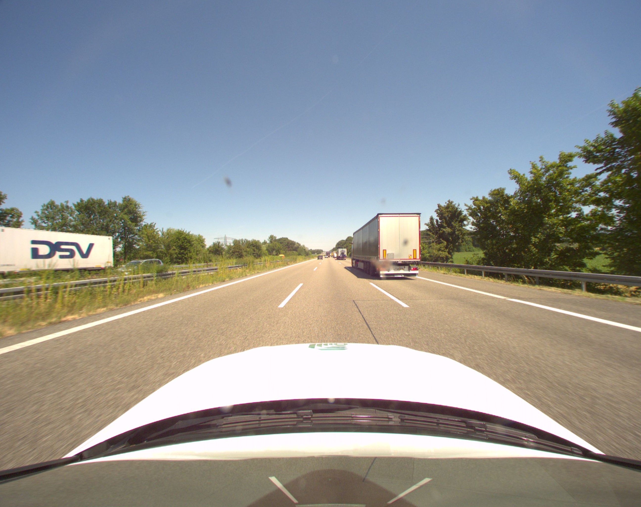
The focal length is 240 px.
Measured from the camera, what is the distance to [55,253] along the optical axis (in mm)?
17475

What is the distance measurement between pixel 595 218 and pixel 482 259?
24.1 ft

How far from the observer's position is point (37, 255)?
16411 millimetres

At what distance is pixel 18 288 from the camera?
6469mm

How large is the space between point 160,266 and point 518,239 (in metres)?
22.6

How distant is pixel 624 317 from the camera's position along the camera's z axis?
5.67 meters

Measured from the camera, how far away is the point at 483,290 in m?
10.1

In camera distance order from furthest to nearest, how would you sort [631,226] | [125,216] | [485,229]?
[125,216] → [485,229] → [631,226]

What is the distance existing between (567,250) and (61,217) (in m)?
46.6

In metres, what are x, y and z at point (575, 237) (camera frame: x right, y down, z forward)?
(15.03, -0.87, 14.39)

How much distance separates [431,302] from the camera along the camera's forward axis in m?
7.66

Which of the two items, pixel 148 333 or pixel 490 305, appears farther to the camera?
pixel 490 305

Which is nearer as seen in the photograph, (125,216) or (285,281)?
(285,281)

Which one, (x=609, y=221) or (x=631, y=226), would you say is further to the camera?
(x=609, y=221)

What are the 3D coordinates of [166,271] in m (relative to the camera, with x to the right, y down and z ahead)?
(-7.78, 0.96, 11.79)

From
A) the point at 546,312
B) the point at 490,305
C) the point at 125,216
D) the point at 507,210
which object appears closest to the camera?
the point at 546,312

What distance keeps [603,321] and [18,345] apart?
11.7 m

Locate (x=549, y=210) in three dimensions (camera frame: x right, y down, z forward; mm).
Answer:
(14526, -2672, 15518)

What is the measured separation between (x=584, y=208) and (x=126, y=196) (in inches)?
1953

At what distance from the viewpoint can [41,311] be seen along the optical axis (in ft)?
20.2

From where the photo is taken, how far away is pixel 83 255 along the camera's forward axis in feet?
64.2

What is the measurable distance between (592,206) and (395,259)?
1301 cm

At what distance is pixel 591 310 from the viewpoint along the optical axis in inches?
250
